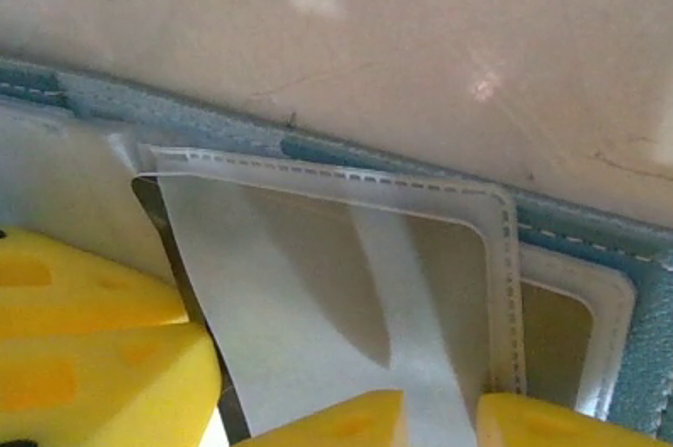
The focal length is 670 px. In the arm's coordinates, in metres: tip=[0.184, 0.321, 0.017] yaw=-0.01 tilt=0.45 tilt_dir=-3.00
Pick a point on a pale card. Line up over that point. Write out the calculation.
Pale card: at (309, 307)
Going straight down, the gripper lands at: (455, 409)
Offset right in the picture: about -0.022 m
Offset up in the picture: about 0.012 m
Picture right, in the arm's axes = (cos(yaw), sin(yaw)) = (cos(-0.01), sin(-0.01)) = (1.000, -0.010)
Picture up, in the arm's axes = (-sin(yaw), cos(yaw)) = (0.010, 1.000)
Move = offset right * picture right + offset up * picture up = -0.022 * (1.000, -0.010) + 0.012 * (0.010, 1.000) = (-0.022, 0.012) m
Target = tip + move = (0.184, 0.321) + (-0.022, 0.012) = (0.162, 0.333) m
Length of the move = sqrt((-0.022)^2 + 0.012^2) = 0.025 m
Lined up before the move (within 0.02 m)? 0.025 >= 0.02, so no
